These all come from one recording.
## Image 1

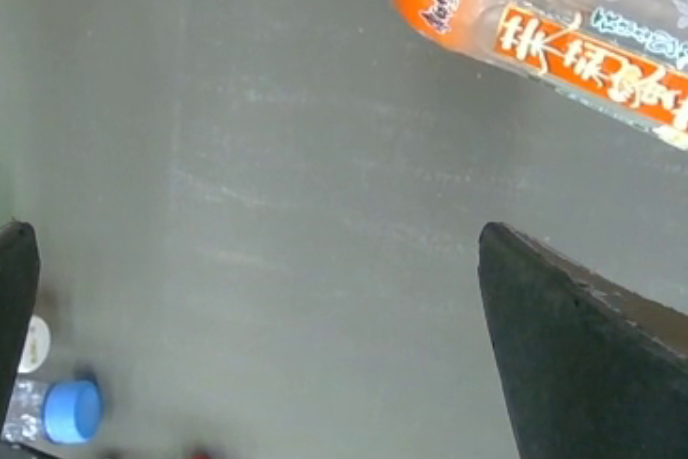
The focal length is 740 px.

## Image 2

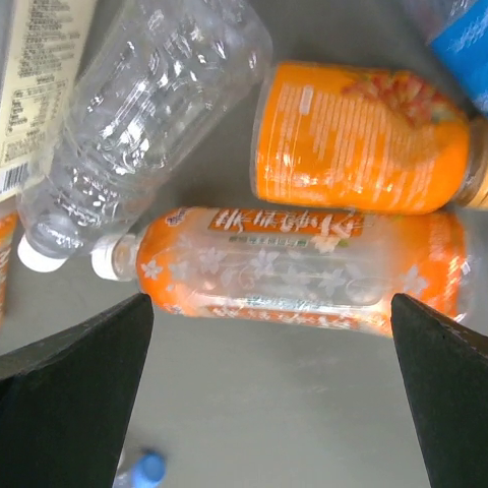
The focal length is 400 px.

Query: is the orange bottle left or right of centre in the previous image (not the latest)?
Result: Right.
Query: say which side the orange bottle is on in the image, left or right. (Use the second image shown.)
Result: Right.
